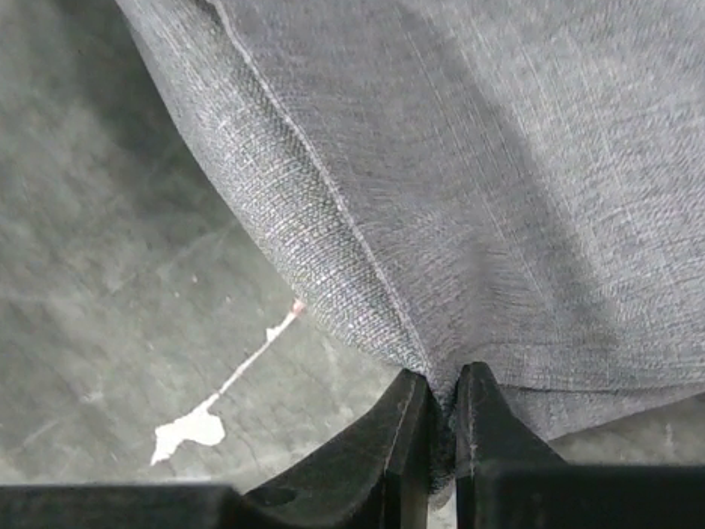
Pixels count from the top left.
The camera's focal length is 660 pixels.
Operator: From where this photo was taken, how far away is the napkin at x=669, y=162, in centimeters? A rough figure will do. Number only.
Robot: 15
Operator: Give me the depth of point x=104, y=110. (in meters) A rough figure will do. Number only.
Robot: 0.23
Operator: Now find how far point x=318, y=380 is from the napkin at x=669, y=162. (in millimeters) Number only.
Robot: 118
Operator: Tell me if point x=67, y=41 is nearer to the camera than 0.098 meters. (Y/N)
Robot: N.
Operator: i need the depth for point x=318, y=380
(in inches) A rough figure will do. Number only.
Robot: 8
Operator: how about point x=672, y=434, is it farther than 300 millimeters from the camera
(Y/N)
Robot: N.
